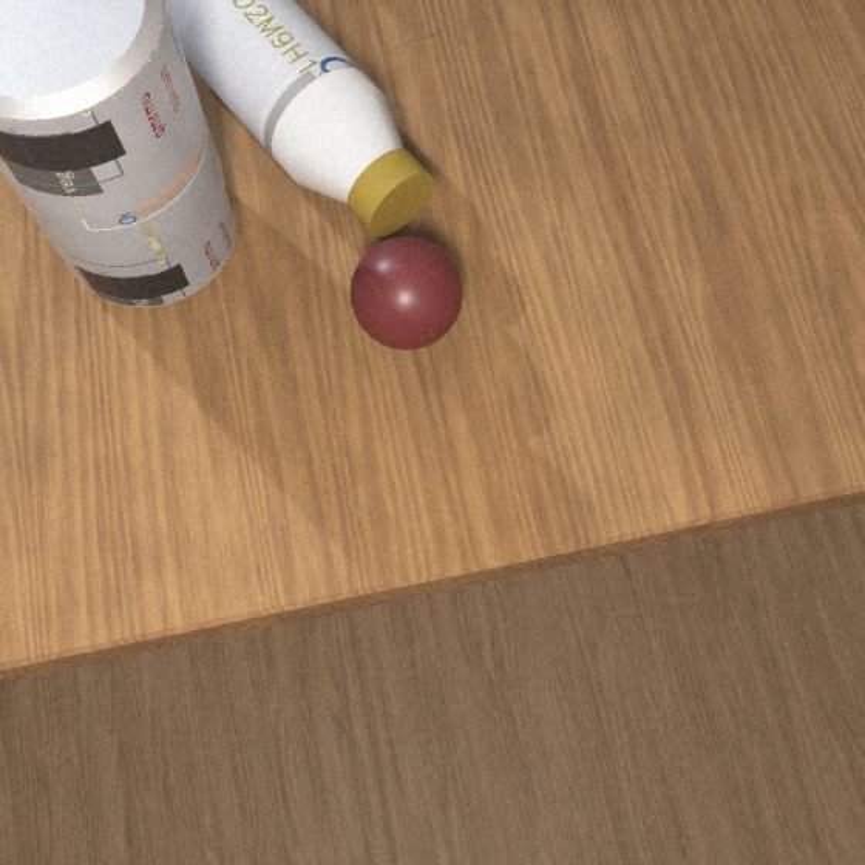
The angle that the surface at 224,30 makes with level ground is 29 deg.
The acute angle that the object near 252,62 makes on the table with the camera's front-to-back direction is 40 deg.
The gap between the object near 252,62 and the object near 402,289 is 0.8 centimetres.
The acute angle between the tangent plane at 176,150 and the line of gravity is 0 deg.
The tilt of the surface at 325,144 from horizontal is 41 deg.
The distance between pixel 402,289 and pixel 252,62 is 10.3 centimetres.
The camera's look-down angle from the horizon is 71 deg.
